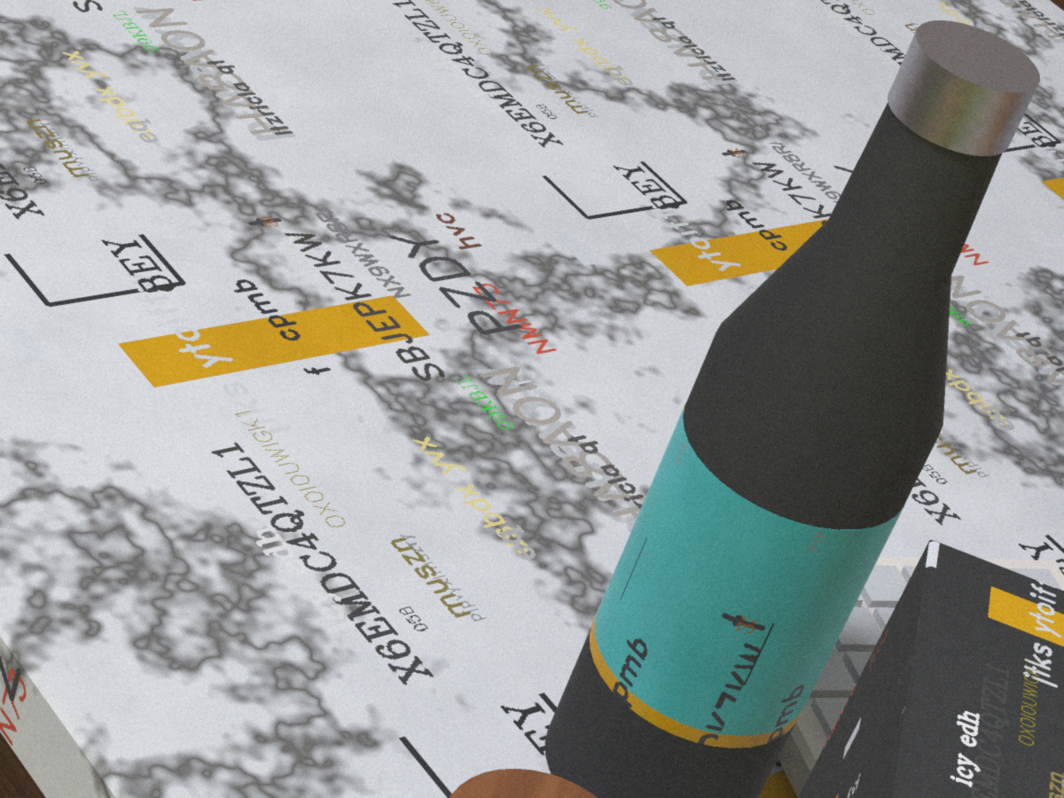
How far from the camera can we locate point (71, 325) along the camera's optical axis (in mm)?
790

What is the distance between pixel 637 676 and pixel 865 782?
0.181m

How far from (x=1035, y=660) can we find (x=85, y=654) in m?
0.283

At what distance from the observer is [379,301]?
0.852 m

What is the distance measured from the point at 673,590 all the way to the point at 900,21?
575 mm

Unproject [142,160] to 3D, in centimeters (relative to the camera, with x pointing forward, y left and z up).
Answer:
(87.7, 13.3, 8.1)

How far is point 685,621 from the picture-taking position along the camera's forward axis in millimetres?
644

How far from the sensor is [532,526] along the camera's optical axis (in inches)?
30.72

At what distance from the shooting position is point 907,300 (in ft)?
1.963

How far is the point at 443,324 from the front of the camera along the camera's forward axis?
853 mm

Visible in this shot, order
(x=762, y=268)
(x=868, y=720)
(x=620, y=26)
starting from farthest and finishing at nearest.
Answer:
(x=620, y=26), (x=762, y=268), (x=868, y=720)

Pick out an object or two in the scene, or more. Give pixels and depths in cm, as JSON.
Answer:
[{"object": "bottle", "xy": [793, 454], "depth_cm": 61.0}]

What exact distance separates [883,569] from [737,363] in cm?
19.1

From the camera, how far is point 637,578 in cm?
65.4

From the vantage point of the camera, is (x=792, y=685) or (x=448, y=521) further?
(x=448, y=521)

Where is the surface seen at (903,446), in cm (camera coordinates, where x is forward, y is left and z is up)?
(61.3, -8.8, -1.1)

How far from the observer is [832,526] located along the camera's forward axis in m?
0.621

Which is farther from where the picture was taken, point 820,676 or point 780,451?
point 820,676
